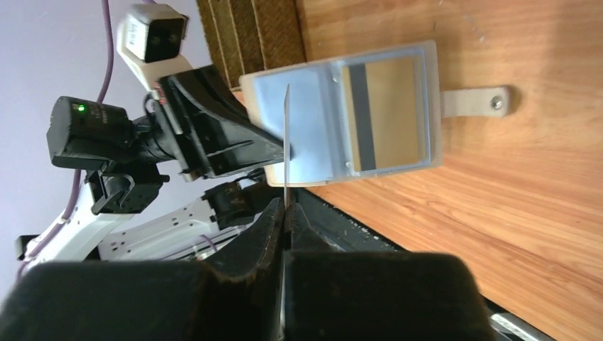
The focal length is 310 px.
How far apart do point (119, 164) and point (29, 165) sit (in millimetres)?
536

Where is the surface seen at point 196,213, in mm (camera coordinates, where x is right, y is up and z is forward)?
(-189, -83, 565)

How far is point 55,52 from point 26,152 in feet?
0.752

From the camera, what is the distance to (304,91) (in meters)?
0.241

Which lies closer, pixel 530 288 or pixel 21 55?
pixel 530 288

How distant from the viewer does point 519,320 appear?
26.3 centimetres

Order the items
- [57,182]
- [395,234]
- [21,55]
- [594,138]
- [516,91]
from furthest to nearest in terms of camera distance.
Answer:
[57,182]
[21,55]
[395,234]
[516,91]
[594,138]

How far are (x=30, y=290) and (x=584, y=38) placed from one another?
25.4 centimetres

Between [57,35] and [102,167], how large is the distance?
0.520 m

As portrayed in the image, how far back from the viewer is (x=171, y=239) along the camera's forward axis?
0.542 meters

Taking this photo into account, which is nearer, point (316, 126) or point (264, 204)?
point (316, 126)

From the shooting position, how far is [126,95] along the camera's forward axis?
2.400ft

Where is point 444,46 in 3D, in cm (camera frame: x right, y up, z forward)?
(11.8, 9.9, 24.6)

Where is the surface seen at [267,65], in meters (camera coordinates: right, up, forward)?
(-0.040, 0.134, 0.392)

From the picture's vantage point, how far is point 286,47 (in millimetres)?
400

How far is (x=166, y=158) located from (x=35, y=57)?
55.7 cm

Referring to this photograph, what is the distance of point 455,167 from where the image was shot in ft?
0.890

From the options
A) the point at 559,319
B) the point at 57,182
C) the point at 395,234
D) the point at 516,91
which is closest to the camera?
the point at 516,91

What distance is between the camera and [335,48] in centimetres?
36.1

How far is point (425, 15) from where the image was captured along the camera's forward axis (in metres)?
0.252

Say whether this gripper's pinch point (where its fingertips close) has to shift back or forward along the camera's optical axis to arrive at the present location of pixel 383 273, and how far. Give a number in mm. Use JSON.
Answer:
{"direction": "back", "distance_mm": 117}

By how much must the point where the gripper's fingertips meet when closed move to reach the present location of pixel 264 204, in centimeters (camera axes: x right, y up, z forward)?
(-6.4, -5.4, 47.3)

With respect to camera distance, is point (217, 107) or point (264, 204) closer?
point (217, 107)

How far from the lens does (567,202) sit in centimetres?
20.5

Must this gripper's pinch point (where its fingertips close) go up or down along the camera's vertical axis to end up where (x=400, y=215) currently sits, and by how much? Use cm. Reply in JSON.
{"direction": "down", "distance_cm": 3.6}

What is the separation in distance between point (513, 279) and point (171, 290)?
307 millimetres

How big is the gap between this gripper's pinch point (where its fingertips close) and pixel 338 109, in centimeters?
11.6
